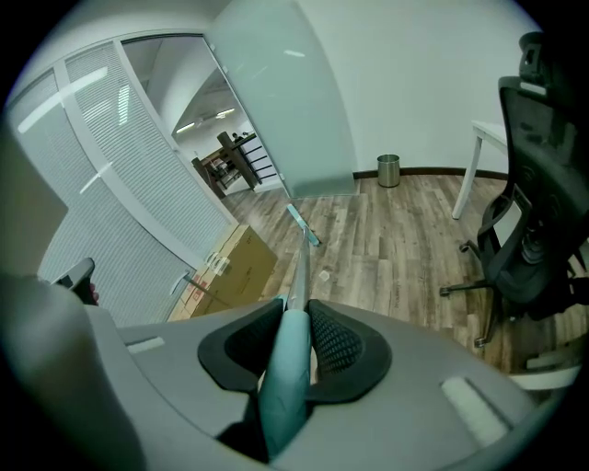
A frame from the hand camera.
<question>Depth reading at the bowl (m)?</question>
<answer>This photo doesn't show any bowl.</answer>
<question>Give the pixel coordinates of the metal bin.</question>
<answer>(x=388, y=170)</answer>
